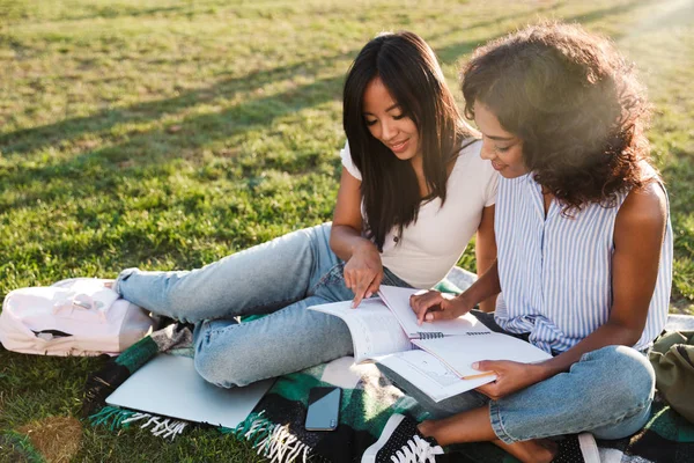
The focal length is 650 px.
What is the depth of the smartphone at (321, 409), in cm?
273.2
